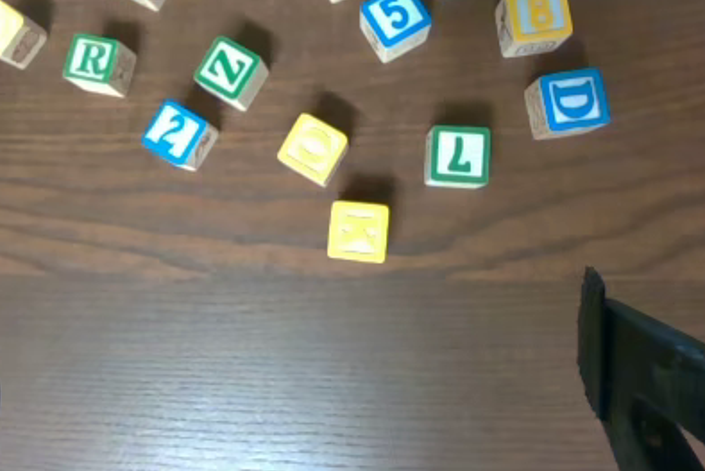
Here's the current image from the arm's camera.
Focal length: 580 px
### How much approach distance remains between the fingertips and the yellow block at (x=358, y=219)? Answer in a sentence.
Depth-wise, along the approach, the yellow block at (x=358, y=219) lies in front of the fingers by 19.6 centimetres.

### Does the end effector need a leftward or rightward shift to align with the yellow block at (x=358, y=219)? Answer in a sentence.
The side of the gripper that the yellow block at (x=358, y=219) is on is the right.

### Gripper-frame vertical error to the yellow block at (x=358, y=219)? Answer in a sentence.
The up/down offset of the yellow block at (x=358, y=219) from the tool axis, in the gripper's frame, is 9.0 centimetres down.

